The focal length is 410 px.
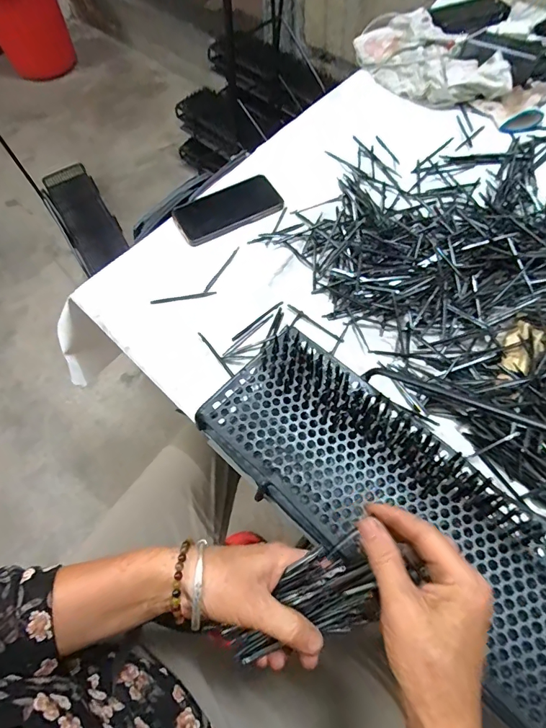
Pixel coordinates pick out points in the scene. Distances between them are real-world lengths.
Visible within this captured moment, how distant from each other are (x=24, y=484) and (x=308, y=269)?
0.948 meters

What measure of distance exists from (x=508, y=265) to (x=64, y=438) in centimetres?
109.8

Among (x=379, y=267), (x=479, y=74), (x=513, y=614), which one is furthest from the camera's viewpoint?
(x=479, y=74)

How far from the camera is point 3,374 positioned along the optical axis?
3.923 feet

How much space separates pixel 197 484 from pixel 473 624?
0.380m

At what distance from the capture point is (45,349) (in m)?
1.211

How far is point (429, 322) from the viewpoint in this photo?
535mm

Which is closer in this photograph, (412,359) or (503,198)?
(412,359)

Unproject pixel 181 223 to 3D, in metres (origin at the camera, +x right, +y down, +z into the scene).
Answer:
(-0.140, -0.216, 0.626)

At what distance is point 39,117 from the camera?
1751 millimetres

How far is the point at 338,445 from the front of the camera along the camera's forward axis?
1.295 ft

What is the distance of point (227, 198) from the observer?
64.6 cm

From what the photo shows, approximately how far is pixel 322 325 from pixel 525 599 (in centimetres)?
35.4

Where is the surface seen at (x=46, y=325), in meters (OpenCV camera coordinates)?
(-0.688, -0.117, 1.237)

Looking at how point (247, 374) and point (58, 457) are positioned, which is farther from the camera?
point (58, 457)

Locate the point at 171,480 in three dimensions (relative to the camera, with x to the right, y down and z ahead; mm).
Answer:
(-138, 157, 550)

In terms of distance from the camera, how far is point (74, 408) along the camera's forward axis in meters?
1.147

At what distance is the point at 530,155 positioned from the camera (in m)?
0.687

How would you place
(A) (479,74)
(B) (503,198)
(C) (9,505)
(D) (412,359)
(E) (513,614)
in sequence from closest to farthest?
(E) (513,614)
(D) (412,359)
(B) (503,198)
(A) (479,74)
(C) (9,505)

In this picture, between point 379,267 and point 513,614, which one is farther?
point 379,267

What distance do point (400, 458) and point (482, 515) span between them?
0.085 m

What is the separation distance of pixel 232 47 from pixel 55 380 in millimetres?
1232

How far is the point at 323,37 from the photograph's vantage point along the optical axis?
4.339ft
